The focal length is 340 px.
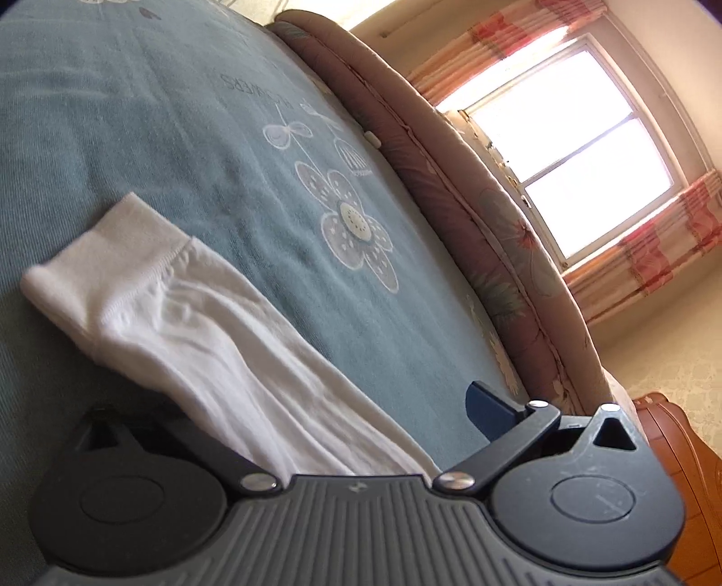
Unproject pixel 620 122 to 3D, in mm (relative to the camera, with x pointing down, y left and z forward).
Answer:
(-1389, -2009, 1688)

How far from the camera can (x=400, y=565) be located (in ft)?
0.129

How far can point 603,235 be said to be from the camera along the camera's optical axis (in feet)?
6.431

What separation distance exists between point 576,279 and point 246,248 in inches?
92.02

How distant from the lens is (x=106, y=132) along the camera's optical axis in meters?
0.141

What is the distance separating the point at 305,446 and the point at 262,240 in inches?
5.37

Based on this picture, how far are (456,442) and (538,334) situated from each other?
0.601 m

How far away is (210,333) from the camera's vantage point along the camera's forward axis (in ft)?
0.425

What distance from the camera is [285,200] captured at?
0.274 m

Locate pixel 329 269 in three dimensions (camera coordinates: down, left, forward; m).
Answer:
(-0.028, 0.023, 0.276)

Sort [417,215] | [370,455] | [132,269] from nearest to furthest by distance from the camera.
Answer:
1. [132,269]
2. [370,455]
3. [417,215]

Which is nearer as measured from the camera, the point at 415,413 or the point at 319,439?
the point at 319,439

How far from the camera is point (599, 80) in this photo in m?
1.648

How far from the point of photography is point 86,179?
0.399 ft

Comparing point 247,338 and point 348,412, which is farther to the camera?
point 348,412

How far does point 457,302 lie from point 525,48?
228.6cm

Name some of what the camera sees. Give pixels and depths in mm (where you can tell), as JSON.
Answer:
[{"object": "sleeve", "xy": [216, 343], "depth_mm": 128}, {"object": "bright window", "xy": [577, 135]}]

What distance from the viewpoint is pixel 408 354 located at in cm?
31.0
